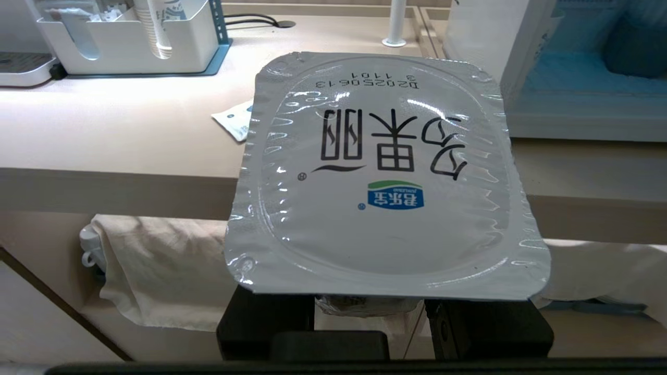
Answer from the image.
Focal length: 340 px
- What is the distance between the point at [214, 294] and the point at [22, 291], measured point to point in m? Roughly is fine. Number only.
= 0.40
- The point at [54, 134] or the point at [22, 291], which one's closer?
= point at [54, 134]
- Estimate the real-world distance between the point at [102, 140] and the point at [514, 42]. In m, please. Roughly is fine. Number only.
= 0.59
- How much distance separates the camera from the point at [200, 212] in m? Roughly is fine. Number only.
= 0.50
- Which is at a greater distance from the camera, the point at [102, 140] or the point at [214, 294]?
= point at [214, 294]
